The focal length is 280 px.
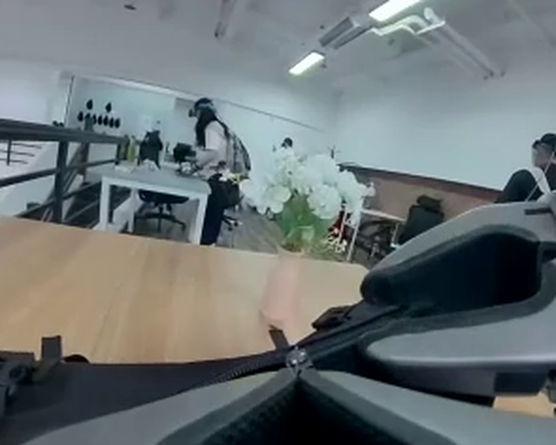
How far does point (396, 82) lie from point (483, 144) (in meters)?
1.924

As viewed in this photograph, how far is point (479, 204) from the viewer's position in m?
2.704

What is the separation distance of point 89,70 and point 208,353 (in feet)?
20.656

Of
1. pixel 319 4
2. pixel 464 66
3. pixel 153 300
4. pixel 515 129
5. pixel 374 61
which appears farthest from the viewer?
pixel 374 61

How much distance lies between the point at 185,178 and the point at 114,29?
434.7cm

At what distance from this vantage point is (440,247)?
137mm

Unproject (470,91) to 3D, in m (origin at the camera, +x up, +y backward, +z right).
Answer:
(1.611, -2.859, 2.300)

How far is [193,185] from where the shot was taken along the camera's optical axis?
7.307 feet

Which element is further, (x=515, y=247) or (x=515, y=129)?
(x=515, y=129)

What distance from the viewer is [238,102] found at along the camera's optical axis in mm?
5401

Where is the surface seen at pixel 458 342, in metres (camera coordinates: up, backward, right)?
(-0.045, -0.090, 0.068)

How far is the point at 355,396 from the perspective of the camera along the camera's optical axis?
0.079 m

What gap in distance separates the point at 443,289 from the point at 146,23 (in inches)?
248.57

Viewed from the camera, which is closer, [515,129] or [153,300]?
[153,300]

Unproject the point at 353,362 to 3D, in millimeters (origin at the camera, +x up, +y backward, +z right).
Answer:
(-63, -117, 34)

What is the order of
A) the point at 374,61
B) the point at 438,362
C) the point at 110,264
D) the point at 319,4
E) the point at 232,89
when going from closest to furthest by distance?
the point at 438,362 < the point at 110,264 < the point at 319,4 < the point at 374,61 < the point at 232,89

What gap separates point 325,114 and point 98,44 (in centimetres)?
462.4

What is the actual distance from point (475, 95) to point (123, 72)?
5838mm

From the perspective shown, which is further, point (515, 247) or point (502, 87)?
point (502, 87)

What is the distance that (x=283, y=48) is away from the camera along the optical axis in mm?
4894

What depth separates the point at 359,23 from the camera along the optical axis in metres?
2.666

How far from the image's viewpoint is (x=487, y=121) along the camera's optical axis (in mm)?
2653

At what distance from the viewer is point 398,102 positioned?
3944mm
